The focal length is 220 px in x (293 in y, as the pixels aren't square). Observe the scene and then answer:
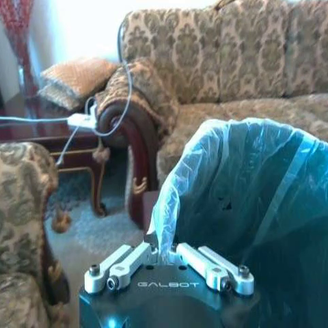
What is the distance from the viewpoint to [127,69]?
129.2 centimetres

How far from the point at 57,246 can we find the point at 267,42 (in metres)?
1.859

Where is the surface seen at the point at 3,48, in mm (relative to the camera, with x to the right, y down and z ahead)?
(-1374, -740, 1802)

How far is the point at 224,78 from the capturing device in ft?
5.768

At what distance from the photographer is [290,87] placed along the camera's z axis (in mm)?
1822

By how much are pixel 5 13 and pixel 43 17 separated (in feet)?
0.919

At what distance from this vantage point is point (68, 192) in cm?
172.0

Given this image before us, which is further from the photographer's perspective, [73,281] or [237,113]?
[237,113]

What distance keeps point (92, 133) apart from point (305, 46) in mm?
1656

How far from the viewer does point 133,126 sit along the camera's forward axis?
3.980 feet

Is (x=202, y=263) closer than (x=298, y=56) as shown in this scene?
Yes

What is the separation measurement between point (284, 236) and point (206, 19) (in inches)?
65.23

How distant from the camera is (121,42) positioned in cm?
163.8

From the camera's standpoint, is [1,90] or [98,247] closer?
[98,247]

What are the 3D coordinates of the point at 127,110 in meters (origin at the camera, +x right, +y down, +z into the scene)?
(-0.196, -0.218, 1.185)

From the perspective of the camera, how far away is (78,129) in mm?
1317

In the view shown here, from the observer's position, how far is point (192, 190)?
20.4 cm

